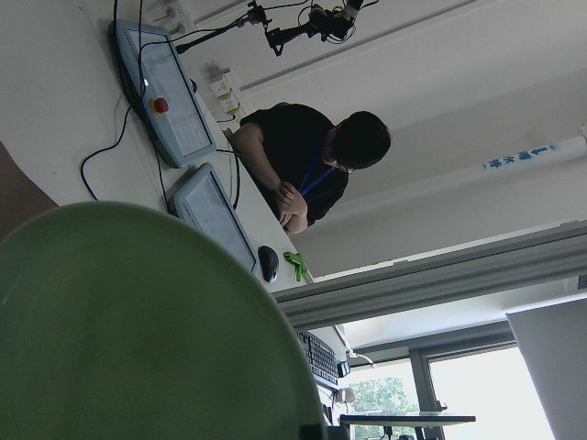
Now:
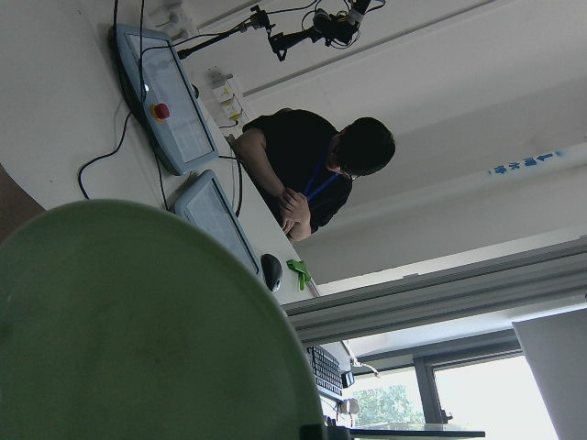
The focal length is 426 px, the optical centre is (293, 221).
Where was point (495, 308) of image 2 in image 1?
[480, 292]
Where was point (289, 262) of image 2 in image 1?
[286, 254]
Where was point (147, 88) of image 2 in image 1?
[146, 83]
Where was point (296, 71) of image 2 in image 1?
[293, 66]
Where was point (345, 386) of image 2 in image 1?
[340, 376]
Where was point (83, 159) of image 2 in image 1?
[85, 151]
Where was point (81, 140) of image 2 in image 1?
[83, 134]
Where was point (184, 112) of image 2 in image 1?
[183, 106]
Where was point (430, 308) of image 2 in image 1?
[419, 293]
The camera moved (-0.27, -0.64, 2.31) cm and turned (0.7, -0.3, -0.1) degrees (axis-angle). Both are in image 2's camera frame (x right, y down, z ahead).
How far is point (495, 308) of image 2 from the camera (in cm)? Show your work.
Same point in image 1: (480, 292)
Lens distortion: small
Without the rotation = (480, 292) rotated by (-0.7, 0.3, 0.1) degrees = (483, 298)
Shift in x = 483 − 495 = -12 px
Pixels from centre = 483 − 293 = 190 px
Depth = (focal length × move right − pixels from centre × move ahead) ÷ shift = (426 × (-0.27) − 190 × 2.31) ÷ (-12) = (-115.02 − 438.9) ÷ (-12) = -553.92 ÷ (-12) = 46.2 cm
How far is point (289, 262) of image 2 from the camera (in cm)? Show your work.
Same point in image 1: (286, 254)
Lens distortion: small
Without the rotation = (286, 254) rotated by (-0.7, 0.3, 0.1) degrees = (288, 259)
Shift in y = 259 − 262 = -3 px, too small to triangulate
Depth by eye ≈ 139.8 cm
